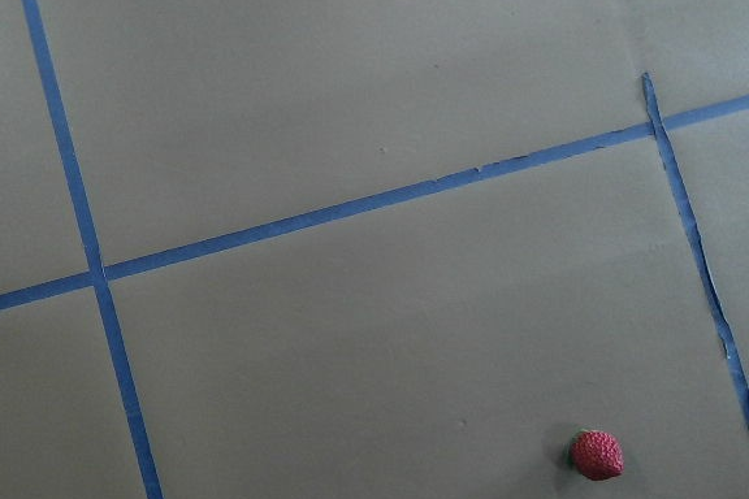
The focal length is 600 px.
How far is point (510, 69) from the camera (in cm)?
42.4
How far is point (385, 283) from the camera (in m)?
0.407
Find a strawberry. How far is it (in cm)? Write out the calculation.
Pixel: (594, 450)
Endpoints: (596, 430), (596, 480)
Apparent size = 480 − 430 = 50 px
Actual size ≈ 3.0 cm
Depth = focal length × actual size ÷ apparent size = 600 × 3.0 ÷ 50 = 36.0 cm
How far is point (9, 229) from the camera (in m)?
0.396
